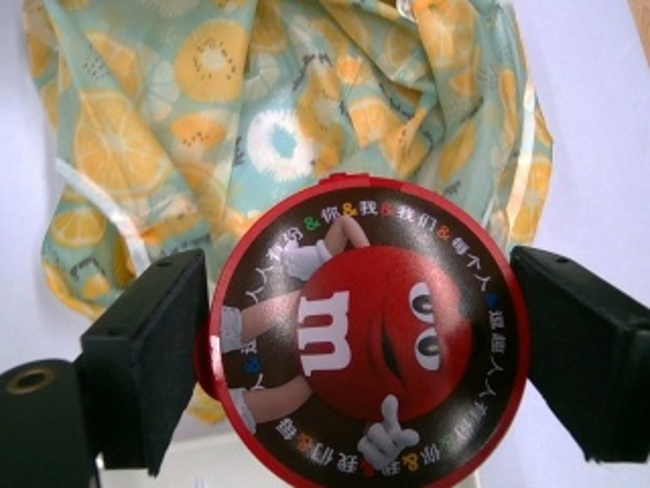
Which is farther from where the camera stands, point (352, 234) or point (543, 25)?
point (543, 25)

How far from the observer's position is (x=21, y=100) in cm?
23.8

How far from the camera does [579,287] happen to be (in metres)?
0.077

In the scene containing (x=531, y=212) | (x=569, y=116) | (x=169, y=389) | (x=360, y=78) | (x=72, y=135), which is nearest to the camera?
(x=169, y=389)

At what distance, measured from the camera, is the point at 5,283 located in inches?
8.67

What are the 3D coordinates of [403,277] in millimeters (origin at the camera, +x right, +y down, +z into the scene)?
(15, 6, 85)

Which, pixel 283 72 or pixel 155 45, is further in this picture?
pixel 283 72

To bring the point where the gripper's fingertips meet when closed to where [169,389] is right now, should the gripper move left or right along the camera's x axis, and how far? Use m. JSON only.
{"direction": "left", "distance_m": 0.034}

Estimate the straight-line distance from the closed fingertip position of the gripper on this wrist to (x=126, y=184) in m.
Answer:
0.131

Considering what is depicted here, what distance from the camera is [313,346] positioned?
84 mm

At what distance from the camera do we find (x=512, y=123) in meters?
0.247

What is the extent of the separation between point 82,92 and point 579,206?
314 millimetres

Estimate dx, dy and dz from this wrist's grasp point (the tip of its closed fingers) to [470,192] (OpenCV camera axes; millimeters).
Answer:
(67, -33, 115)

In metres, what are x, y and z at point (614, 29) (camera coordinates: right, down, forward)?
(0.232, -0.172, 0.353)

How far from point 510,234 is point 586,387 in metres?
0.195

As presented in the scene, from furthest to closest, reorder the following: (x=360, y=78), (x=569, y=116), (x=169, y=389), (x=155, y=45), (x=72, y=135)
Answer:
(x=569, y=116) → (x=360, y=78) → (x=155, y=45) → (x=72, y=135) → (x=169, y=389)

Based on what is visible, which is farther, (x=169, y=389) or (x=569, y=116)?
(x=569, y=116)

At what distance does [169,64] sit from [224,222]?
92mm

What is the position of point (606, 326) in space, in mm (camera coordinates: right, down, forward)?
(43, 13, 68)

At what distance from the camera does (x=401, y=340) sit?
0.278 ft

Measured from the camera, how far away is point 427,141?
283 millimetres

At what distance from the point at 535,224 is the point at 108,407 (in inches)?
9.89

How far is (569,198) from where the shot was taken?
0.312m

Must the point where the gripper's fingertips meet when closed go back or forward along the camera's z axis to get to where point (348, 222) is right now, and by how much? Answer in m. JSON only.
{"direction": "back", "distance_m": 0.028}

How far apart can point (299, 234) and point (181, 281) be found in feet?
0.077

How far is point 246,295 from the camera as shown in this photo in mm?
84

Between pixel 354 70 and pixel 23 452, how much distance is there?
269 mm
